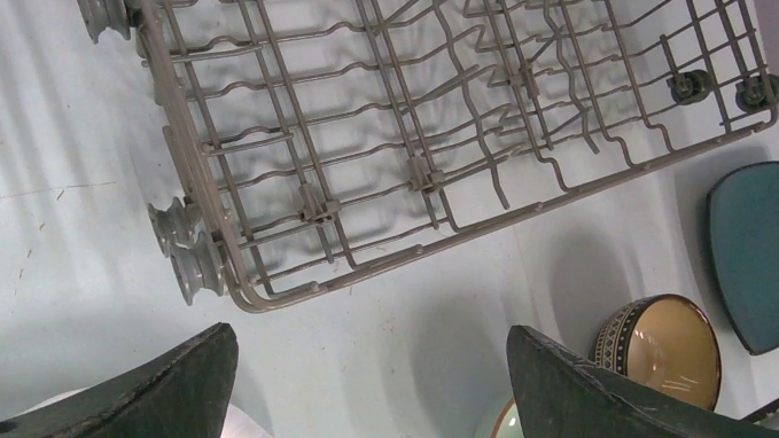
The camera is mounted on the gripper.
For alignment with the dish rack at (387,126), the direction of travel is right.
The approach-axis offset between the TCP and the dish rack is nine inches.
